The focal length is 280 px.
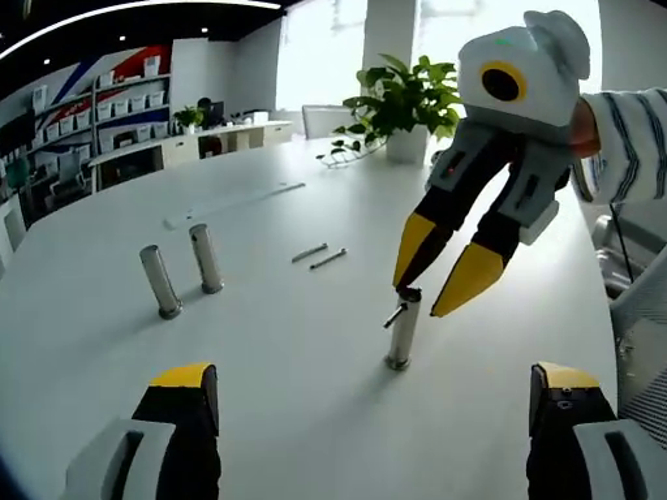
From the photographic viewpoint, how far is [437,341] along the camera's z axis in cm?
19.8

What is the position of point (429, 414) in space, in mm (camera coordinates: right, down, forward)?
(57, 105, 143)

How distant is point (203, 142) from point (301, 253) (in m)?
3.961

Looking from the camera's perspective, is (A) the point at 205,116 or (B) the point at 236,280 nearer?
(B) the point at 236,280

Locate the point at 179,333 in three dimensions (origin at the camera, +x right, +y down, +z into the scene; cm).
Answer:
(-13.5, 7.1, 20.2)

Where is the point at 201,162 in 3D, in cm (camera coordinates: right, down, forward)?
(-48.4, -31.0, 87.3)

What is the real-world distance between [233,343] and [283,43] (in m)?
4.531

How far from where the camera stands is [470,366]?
0.173 m

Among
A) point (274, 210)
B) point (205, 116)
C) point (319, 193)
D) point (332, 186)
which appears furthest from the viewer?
point (205, 116)

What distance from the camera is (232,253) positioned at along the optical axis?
0.321 metres

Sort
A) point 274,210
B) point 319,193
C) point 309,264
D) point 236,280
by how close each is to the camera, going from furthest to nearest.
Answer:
point 319,193 > point 274,210 > point 309,264 > point 236,280

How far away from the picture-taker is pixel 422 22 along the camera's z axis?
189.5cm

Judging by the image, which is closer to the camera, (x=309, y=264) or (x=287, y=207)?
(x=309, y=264)

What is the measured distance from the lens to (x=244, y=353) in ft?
0.627

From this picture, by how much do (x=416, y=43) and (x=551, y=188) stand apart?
2.809 meters

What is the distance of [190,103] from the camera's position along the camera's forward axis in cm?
406.8

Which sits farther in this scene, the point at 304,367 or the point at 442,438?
the point at 304,367

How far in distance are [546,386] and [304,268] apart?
250mm

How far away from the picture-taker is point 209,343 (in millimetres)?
198

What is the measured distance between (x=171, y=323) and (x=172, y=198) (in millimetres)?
408

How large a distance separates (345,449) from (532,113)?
0.219 metres

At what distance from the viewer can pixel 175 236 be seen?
0.363 metres

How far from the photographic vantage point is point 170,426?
0.129m
